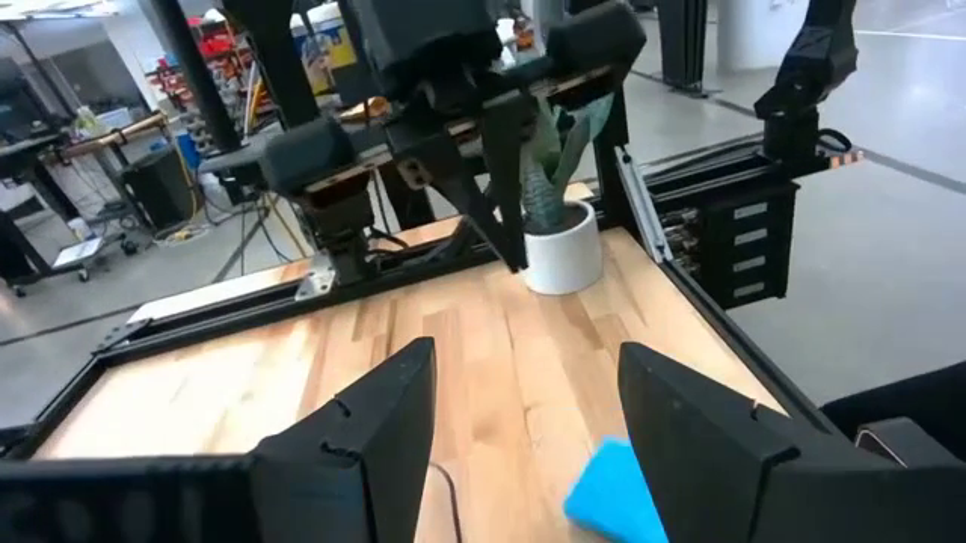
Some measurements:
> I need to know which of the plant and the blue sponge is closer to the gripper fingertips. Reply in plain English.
The blue sponge — that one's closer.
